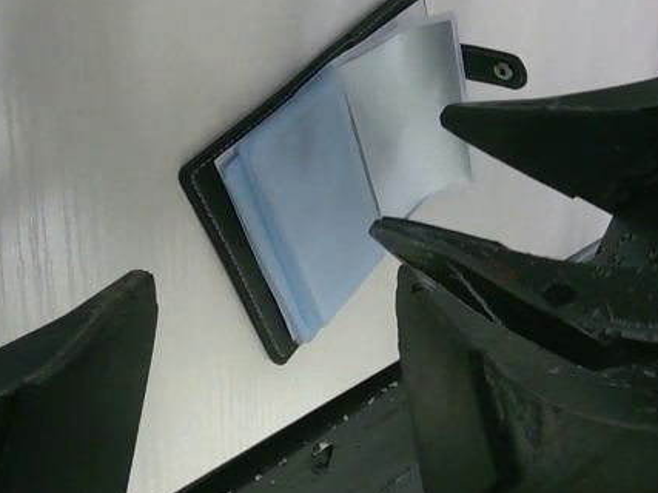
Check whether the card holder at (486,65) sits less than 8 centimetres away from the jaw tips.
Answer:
Nope
